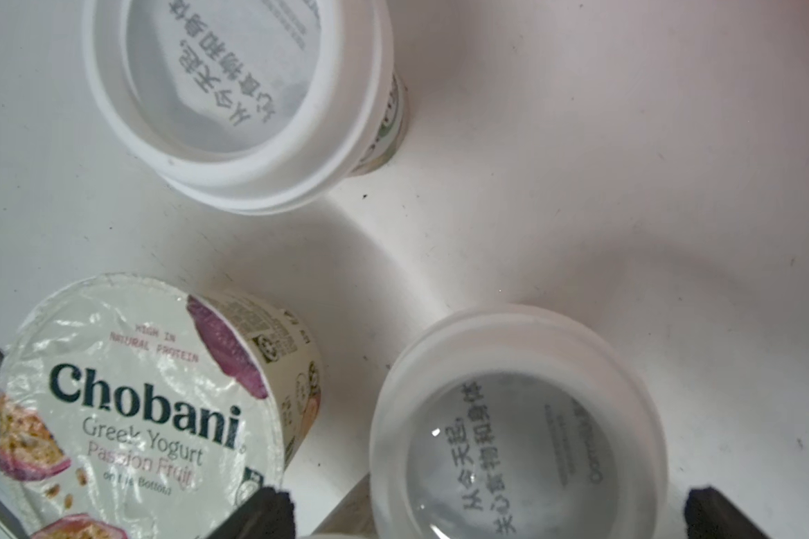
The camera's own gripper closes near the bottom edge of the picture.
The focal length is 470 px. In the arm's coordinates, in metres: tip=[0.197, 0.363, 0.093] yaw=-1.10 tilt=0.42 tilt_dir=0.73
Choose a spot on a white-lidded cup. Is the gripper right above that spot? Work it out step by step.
White-lidded cup: pixel (516, 467)
Going straight down, the gripper lands at: (484, 468)
Gap right in the image ≈ 0.009 m
Gap up in the image ≈ 0.001 m
Image right, in the arm's axes = (cos(yaw), sin(yaw)) = (cos(-1.10), sin(-1.10)) = (0.454, -0.891)
Image up, in the arm's axes = (-sin(yaw), cos(yaw)) = (0.891, 0.454)
Move = gap right × image right + gap up × image up = 0.009 × (0.454, -0.891) + 0.001 × (0.891, 0.454) = (0.005, -0.008) m
Target = tip + move = (0.197, 0.363) + (0.005, -0.008) = (0.202, 0.355) m
Distance to move = √(0.005² + (-0.008)²) = 0.009 m
Lined up (within 0.02 m)? 0.009 < 0.02, so yes
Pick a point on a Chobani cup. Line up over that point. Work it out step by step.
Chobani cup: pixel (131, 432)
Going straight down, the gripper lands at: (484, 468)
Gap right in the image ≈ -0.109 m
Gap up in the image ≈ -0.005 m, ignoring height (the point only appears above the landing spot because of the viewpoint)
Image right, in the arm's axes = (cos(yaw), sin(yaw)) = (cos(-1.10), sin(-1.10)) = (0.454, -0.891)
Image up, in the arm's axes = (-sin(yaw), cos(yaw)) = (0.891, 0.454)
Move = gap right × image right + gap up × image up = -0.109 × (0.454, -0.891) + (-0.005) × (0.891, 0.454) = (-0.054, 0.095) m
Target = tip + move = (0.197, 0.363) + (-0.054, 0.095) = (0.143, 0.458) m
Distance to move = √((-0.054)² + 0.095²) = 0.109 m
Lined up before moving (within 0.02 m)? 0.109 ≥ 0.02, so no
